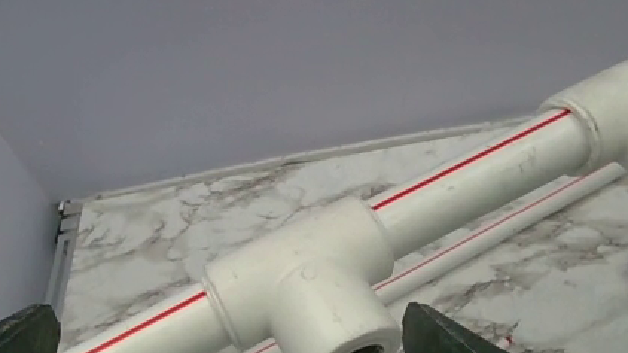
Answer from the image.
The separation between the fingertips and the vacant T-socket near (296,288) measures 4 centimeters.
